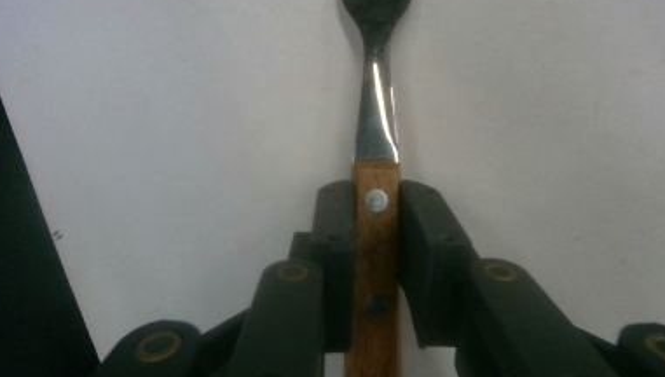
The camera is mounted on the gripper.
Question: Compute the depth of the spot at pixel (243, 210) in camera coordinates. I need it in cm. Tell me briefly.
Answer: Maybe 11.9 cm.

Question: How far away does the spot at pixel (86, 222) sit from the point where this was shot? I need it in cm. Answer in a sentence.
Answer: It's roughly 12.2 cm from the lens.

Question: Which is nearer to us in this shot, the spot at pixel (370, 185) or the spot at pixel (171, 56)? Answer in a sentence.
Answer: The spot at pixel (370, 185) is closer.

